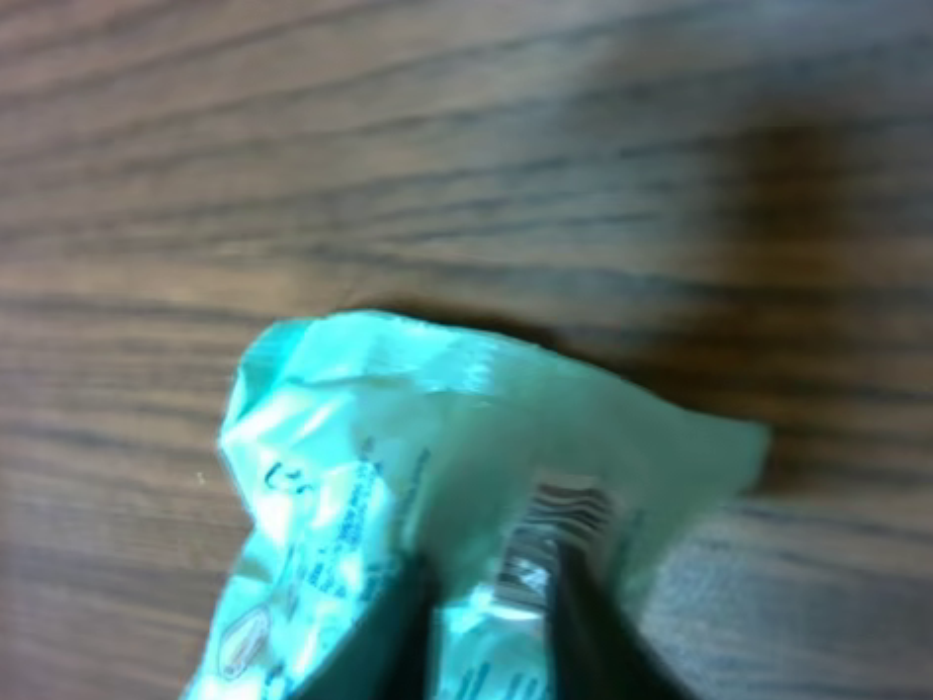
Query: After rotating the picture half a turn, is the toilet tissue wipes packet at pixel (425,437) on the right or left of the barcode at pixel (566,521)?
a. left b. right
Result: b.
Query: To push the toilet tissue wipes packet at pixel (425,437) toward the barcode at pixel (566,521), which side of the toilet tissue wipes packet at pixel (425,437) does my hand go on, right or left, from the camera's view?
a. right b. left
Result: b.
